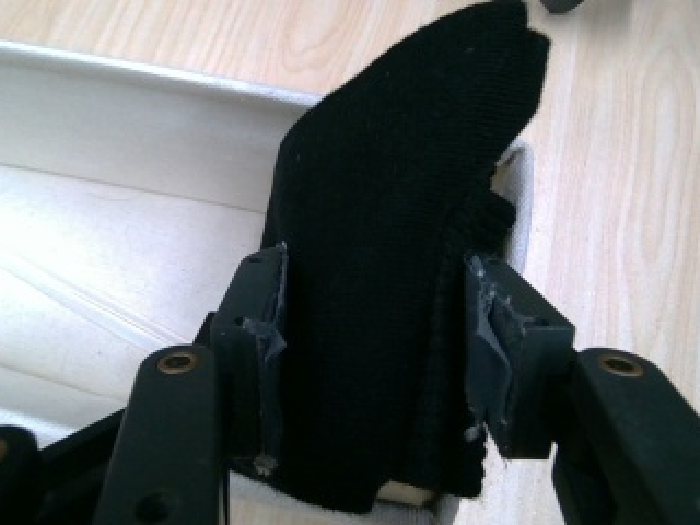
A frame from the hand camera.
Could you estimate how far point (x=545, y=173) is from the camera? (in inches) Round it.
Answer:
The camera is 9 inches from point (x=545, y=173).
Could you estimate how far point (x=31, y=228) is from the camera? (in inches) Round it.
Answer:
The camera is 9 inches from point (x=31, y=228).
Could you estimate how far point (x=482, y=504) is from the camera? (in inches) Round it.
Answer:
The camera is 8 inches from point (x=482, y=504).
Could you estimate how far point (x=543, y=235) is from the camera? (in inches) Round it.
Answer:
The camera is 9 inches from point (x=543, y=235).
